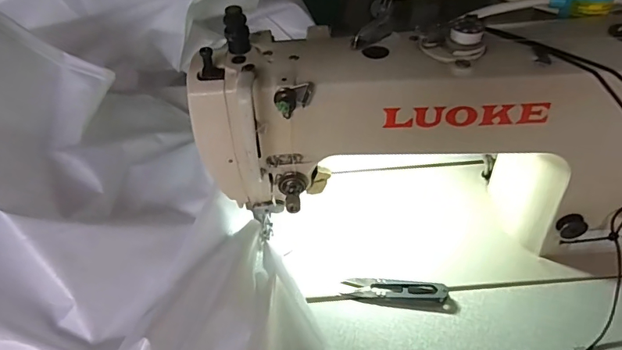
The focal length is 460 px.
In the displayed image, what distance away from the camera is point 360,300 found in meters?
0.449

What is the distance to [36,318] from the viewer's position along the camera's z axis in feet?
1.322

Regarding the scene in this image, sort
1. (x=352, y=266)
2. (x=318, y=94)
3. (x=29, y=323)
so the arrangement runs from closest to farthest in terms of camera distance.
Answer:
(x=318, y=94), (x=29, y=323), (x=352, y=266)

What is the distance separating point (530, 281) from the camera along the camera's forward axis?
0.456 metres

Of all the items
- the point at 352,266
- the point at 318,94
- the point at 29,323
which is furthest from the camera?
the point at 352,266

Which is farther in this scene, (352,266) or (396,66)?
(352,266)

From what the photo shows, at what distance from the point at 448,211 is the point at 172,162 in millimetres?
341

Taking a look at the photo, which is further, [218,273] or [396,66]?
[218,273]

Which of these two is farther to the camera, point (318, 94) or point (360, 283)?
point (360, 283)

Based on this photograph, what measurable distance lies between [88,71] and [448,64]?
0.412m

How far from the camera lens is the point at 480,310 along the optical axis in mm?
436

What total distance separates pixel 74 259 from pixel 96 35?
47.2cm

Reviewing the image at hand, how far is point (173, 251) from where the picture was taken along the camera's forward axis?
1.518ft

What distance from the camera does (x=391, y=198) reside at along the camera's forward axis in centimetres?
57.1

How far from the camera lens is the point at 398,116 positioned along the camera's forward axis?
353 millimetres

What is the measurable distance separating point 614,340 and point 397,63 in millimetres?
316

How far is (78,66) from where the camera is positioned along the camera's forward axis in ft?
1.740

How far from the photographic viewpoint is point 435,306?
43.9 cm

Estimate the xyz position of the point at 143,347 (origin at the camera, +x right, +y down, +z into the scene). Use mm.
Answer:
(-139, 142, 376)

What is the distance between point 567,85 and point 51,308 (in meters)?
0.469

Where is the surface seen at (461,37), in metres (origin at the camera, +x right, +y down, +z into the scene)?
(0.115, -0.105, 0.349)

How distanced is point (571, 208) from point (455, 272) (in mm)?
127

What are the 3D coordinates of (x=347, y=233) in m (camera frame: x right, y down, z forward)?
(0.043, 0.069, 0.533)
